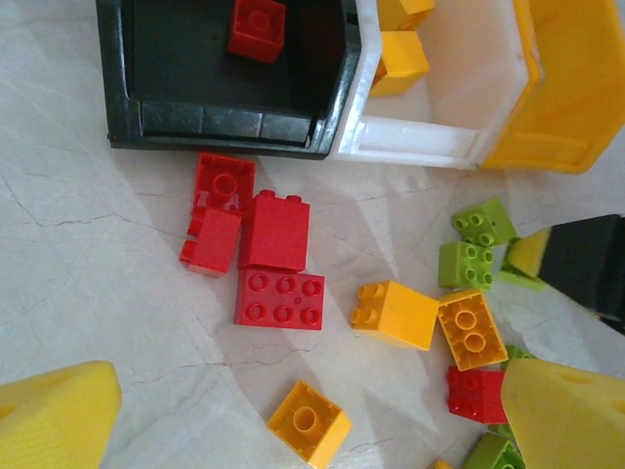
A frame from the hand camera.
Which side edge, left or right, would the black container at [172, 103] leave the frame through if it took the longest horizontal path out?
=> right
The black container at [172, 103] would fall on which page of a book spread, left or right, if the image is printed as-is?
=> left
